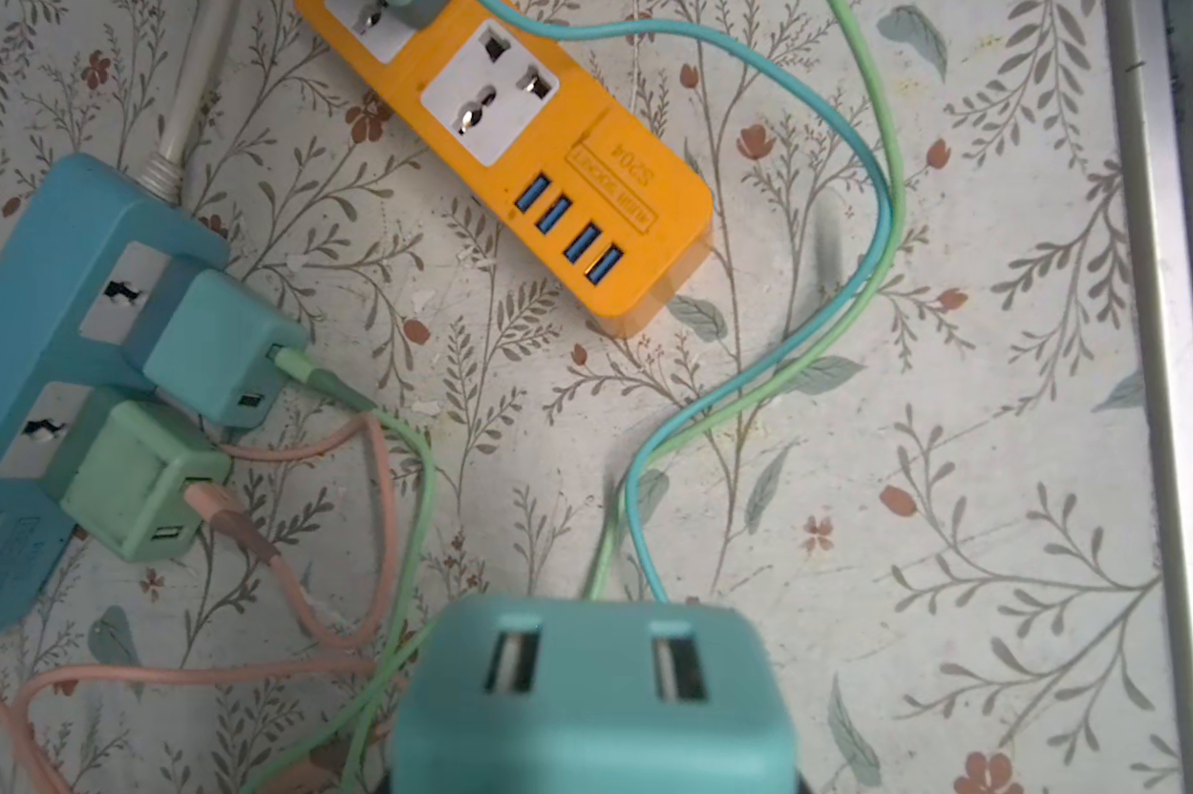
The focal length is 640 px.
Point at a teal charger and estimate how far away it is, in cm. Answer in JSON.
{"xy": [589, 744], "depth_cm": 6.4}
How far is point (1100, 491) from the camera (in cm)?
18.9
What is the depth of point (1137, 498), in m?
0.187
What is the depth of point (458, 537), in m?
0.220
